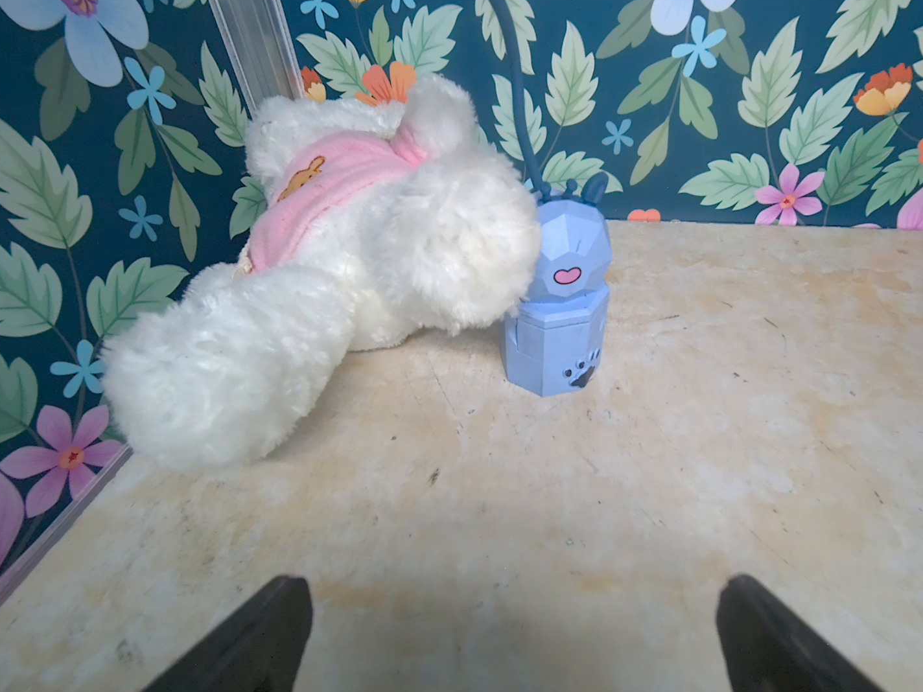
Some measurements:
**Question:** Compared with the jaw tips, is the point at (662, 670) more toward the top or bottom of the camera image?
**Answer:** bottom

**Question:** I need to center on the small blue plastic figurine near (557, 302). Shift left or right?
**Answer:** right

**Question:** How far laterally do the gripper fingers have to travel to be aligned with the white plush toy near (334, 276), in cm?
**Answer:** 9.6 centimetres to the left

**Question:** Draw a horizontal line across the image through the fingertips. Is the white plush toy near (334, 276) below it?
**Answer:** no

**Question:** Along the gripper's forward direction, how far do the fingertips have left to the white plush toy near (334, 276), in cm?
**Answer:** 15.4 centimetres

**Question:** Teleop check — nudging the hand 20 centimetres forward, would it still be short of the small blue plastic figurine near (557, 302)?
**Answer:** no

